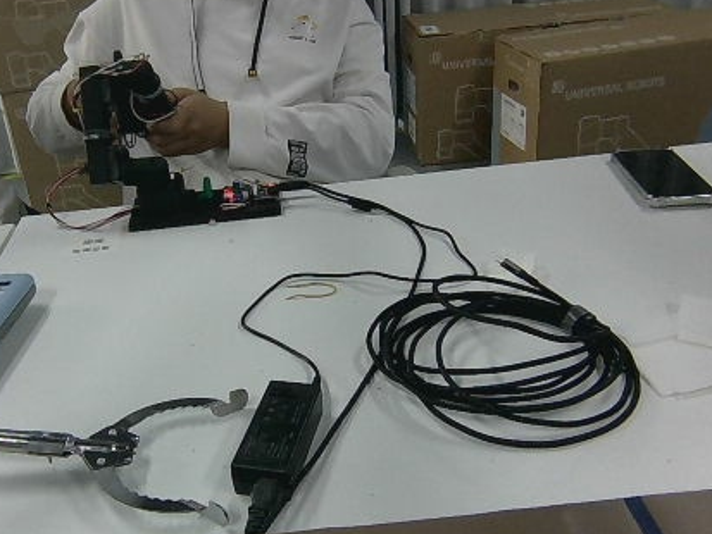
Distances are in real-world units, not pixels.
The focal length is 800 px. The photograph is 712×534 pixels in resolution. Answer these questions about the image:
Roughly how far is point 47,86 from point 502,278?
0.933 metres

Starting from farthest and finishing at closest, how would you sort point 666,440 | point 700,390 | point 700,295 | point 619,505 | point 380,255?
1. point 380,255
2. point 700,295
3. point 700,390
4. point 666,440
5. point 619,505

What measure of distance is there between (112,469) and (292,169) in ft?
2.368

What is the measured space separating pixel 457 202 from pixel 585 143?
69.57 inches

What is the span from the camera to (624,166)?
3.495ft

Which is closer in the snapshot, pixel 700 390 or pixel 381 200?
pixel 700 390

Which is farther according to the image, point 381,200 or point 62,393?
point 381,200

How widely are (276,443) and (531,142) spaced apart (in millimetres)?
2215

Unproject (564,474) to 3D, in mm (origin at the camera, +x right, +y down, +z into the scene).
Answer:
(153, 153, 603)

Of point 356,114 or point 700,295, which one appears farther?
point 356,114

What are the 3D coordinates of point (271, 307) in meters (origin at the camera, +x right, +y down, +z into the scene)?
(-0.088, 0.042, 0.827)

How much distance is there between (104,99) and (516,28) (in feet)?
7.226

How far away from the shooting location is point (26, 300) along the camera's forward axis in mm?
827

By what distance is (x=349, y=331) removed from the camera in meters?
0.782

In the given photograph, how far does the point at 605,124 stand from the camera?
2.648m

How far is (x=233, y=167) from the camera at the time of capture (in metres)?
1.227

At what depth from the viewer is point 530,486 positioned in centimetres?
59.3

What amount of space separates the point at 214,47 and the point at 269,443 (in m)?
0.882

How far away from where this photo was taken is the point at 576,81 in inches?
100.71

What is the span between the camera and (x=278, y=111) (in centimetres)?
124.4

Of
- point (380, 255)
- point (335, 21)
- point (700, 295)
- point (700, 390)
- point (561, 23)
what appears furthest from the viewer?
point (561, 23)

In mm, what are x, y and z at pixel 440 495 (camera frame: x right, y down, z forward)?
(61, 167, 588)

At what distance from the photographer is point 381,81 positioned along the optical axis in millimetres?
1383
